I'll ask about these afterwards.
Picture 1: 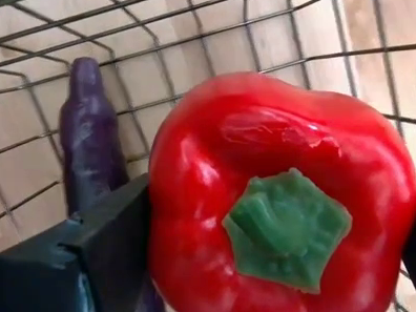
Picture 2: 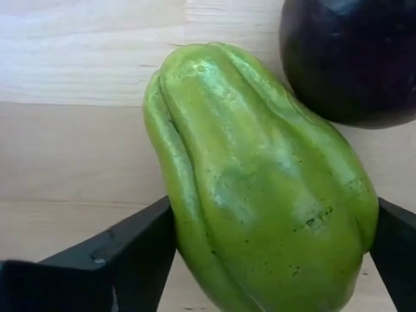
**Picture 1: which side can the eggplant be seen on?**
left

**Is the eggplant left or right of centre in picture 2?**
right

